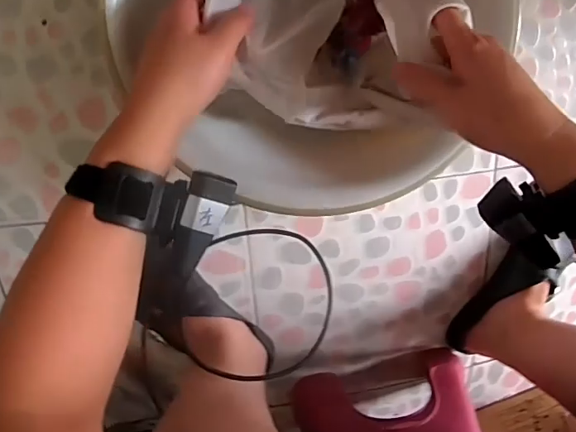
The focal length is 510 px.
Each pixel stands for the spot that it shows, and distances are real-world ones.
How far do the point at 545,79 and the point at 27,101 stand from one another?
0.589 m

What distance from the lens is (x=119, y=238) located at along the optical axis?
0.283 m

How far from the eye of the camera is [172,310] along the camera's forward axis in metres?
0.504

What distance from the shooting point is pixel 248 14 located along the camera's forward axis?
34.6 centimetres

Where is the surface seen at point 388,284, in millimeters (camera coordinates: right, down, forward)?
(122, 84, 611)

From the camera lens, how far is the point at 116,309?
28.6cm

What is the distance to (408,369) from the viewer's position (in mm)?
671

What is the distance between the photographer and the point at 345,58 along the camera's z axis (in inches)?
17.41

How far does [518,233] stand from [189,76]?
0.242 metres

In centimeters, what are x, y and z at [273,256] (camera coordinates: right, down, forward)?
(-1.6, 4.5, 56.9)

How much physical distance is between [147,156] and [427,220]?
39.3 centimetres

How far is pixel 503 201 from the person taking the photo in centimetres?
32.8

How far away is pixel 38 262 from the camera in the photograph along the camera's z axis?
26.9 centimetres

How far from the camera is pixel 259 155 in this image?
0.444 metres

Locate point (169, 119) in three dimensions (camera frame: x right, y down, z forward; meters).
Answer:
(-0.070, -0.056, 0.291)
